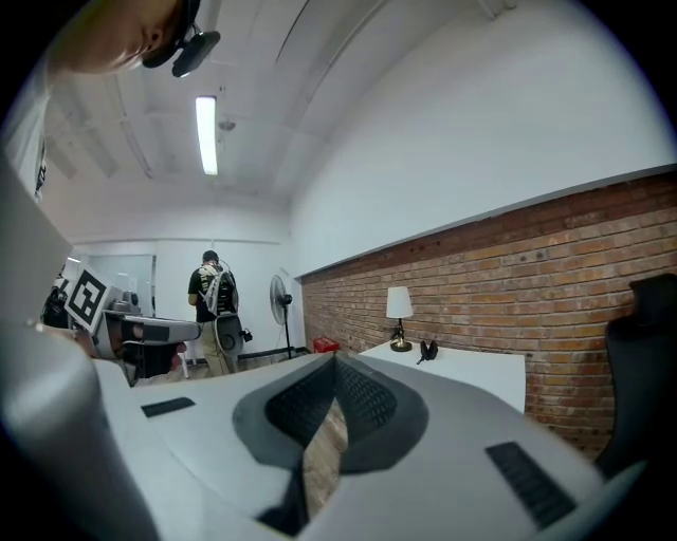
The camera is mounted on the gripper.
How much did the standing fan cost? The photo doesn't show what the fan cost, so I can't tell.
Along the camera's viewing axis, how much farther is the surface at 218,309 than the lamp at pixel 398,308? Approx. 0.57m
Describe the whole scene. This is a wide fisheye view of a white room with a brick lower wall, with a grey and black gripper in the foreground. A white table holds a lamp and a small black object, and a dark chair stands at the right. Someone's head is close to the camera at the top left, while another person wearing a backpack stands with their back turned near a fan.
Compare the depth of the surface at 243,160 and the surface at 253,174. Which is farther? The surface at 253,174
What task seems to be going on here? Unclear, perhaps setting up or testing grippers
